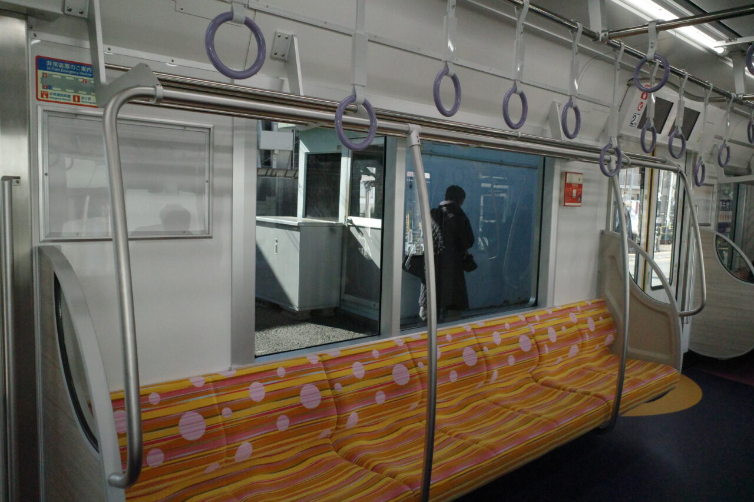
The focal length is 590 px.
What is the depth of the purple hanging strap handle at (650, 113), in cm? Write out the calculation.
Edge pixels: (654, 64), (652, 153)
True size: about 35.0 cm
Size in pixels = sqrt((654 - 652)^2 + (153 - 64)^2) = 89 px
Distance from the camera = focal length * true size / size in pixels = 590 * 35.0 / 89 = 232.0 cm
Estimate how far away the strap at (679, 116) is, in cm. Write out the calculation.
Edge pixels: (684, 73), (681, 157)
True size: about 37.6 cm
Size in pixels = sqrt((684 - 681)^2 + (157 - 73)^2) = 84 px
Distance from the camera = focal length * true size / size in pixels = 590 * 37.6 / 84 = 264.1 cm
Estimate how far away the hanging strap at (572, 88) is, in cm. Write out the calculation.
Edge pixels: (577, 24), (575, 137)
True size: about 38.1 cm
Size in pixels = sqrt((577 - 575)^2 + (137 - 24)^2) = 113 px
Distance from the camera = focal length * true size / size in pixels = 590 * 38.1 / 113 = 198.9 cm
